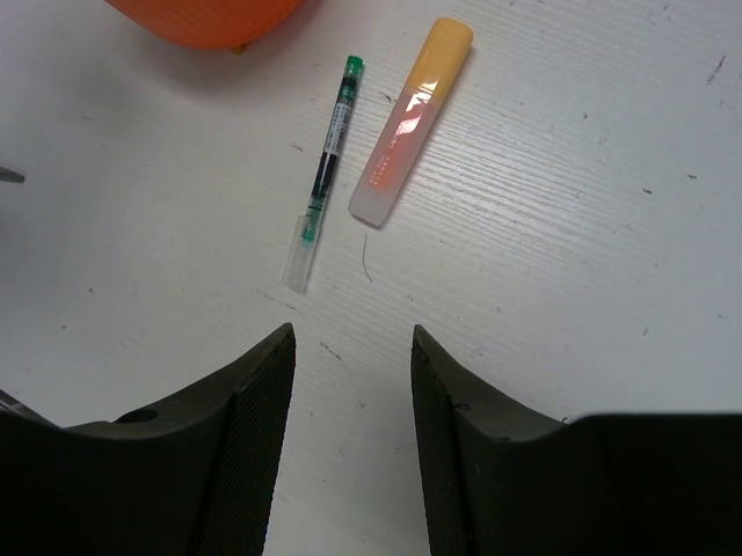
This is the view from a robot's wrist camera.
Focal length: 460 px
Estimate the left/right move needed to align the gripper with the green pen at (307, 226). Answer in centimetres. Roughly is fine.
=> Left: 3 cm
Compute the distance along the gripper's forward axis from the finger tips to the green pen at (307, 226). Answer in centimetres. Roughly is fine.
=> Approximately 12 cm
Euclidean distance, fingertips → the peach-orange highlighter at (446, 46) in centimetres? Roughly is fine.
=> Approximately 18 cm
